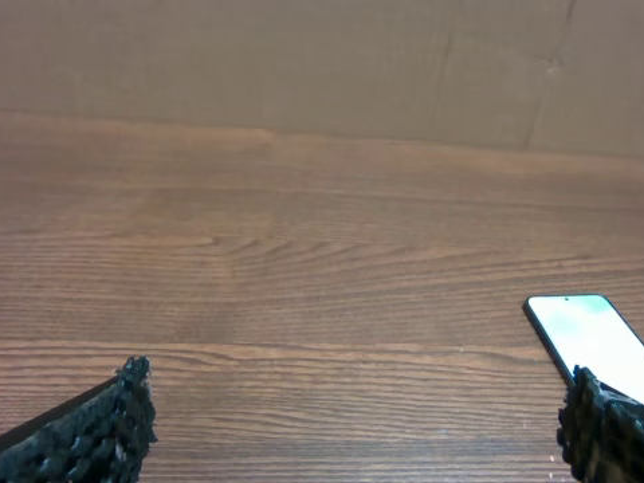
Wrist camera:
How far away does the phone sit from the point where this was shot? No need to be exact. Reply in plain English.

The camera is separated from the phone by 330 mm.

Does the phone sit on the left-hand side of the gripper in this picture? Return a boolean.

False

